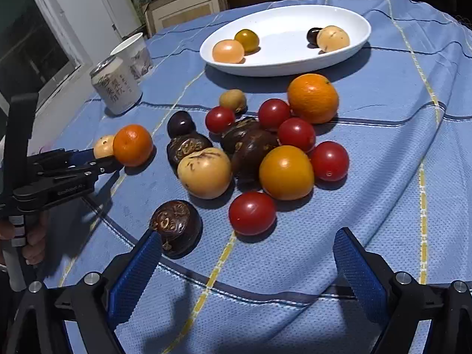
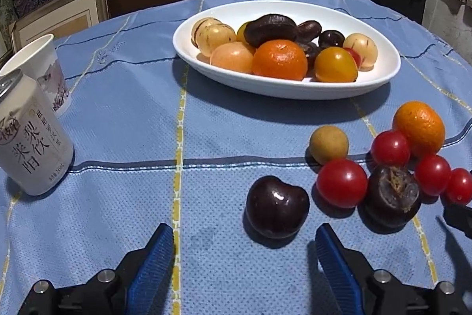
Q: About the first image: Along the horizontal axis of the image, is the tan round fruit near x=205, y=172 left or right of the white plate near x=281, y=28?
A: left
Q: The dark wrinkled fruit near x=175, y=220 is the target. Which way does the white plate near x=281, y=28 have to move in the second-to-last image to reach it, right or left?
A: left
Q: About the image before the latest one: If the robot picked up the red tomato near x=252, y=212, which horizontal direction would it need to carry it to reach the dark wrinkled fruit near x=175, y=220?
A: left
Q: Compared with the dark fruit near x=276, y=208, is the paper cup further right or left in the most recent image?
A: left
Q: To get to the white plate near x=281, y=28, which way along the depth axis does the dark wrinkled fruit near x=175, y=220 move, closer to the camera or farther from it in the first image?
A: farther
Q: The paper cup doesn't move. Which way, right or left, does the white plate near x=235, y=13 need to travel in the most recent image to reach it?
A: left
